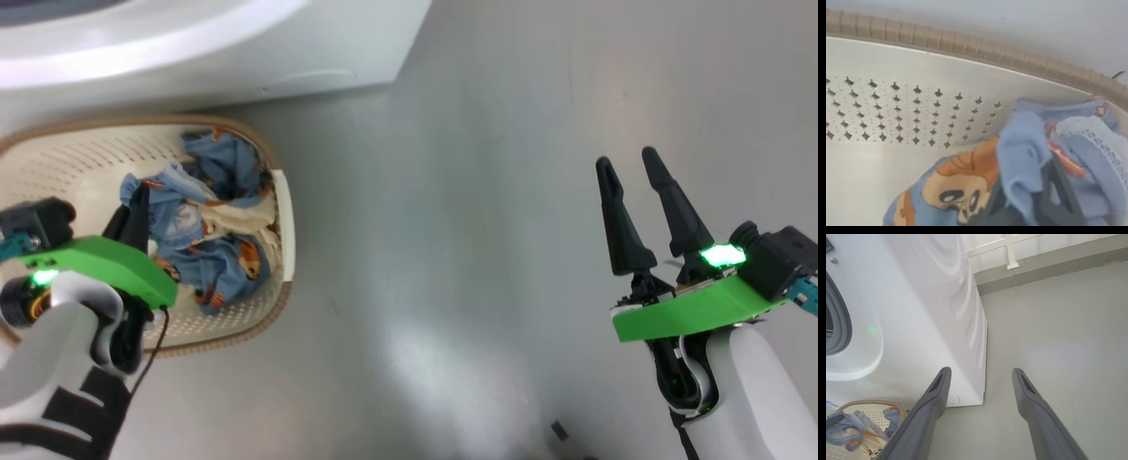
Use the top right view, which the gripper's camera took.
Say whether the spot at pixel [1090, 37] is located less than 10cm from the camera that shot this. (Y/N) N.
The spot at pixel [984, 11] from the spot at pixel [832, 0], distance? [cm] That's roughly 6.1cm.
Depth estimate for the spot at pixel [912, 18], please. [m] 0.167m, roughly.
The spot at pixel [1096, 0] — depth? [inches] It's about 5.9in away.
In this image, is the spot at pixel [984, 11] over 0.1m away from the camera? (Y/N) Y.
